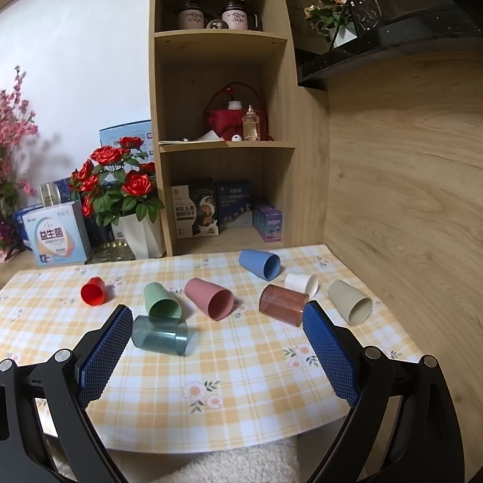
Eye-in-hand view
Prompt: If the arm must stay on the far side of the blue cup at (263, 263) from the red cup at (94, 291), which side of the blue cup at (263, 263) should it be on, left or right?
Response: Right.

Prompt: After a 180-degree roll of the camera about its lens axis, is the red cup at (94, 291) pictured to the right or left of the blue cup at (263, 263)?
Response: Right.

